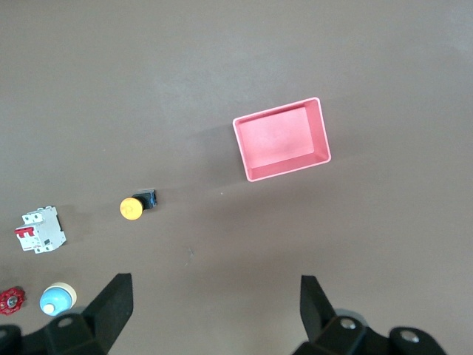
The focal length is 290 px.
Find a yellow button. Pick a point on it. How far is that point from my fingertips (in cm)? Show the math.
Where the fingertips would meet: at (219, 282), depth ≈ 16.4 cm
Yellow button: at (130, 206), depth ≈ 46.9 cm
Forward = object depth - fingertip depth = 46.9 - 16.4 = 30.5 cm
Right of the fingertips ≈ -16.7 cm
Down from the fingertips ≈ -1.4 cm
Straight-line distance = √(forward² + right² + down²) = √(30.5² + (-16.7)² + (-1.4)²) = 34.8 cm
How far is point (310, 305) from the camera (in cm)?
12.8
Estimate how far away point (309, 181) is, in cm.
55.3
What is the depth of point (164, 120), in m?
0.529
